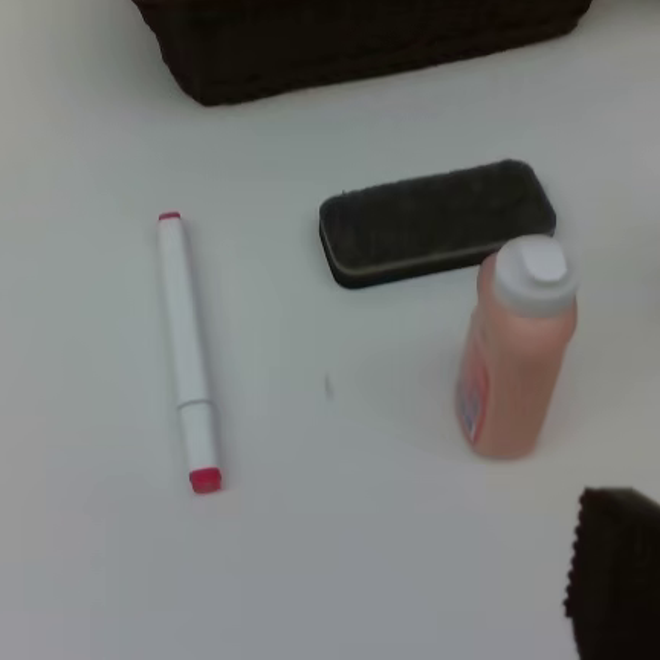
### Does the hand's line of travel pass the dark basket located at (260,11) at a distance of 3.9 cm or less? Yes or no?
yes

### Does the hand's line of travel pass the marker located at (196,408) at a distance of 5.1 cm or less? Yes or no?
no

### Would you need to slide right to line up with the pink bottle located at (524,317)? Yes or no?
yes

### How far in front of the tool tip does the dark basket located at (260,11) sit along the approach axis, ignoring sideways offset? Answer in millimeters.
384 mm

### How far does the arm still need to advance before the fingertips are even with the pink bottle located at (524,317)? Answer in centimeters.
18 cm

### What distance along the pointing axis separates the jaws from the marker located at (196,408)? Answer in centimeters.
24 cm

